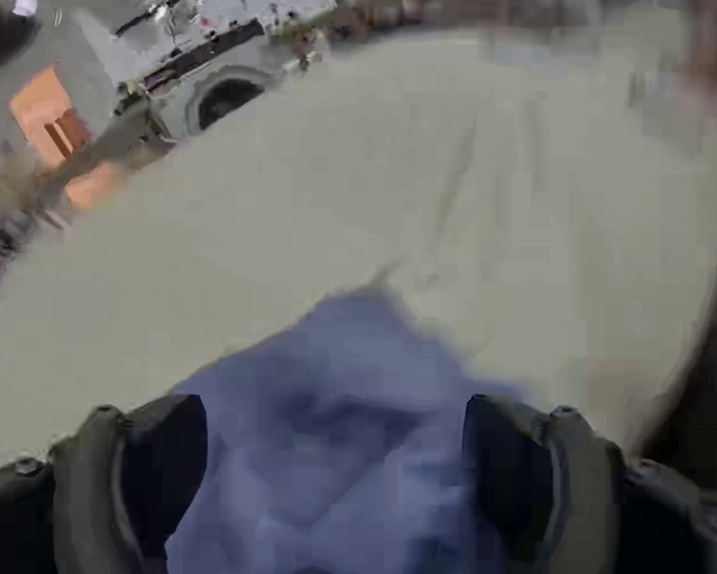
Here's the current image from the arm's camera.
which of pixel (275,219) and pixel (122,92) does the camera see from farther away Pixel (122,92) is the farther one.
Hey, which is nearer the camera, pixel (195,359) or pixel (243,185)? I'd say pixel (195,359).
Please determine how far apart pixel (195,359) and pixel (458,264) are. I'd say 21.3 centimetres.
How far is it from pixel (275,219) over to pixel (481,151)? Around 24.0 centimetres, point to point.
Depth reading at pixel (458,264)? Pixel (458,264) sits about 23.1 centimetres away.
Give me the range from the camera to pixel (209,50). 101.8 centimetres, roughly.
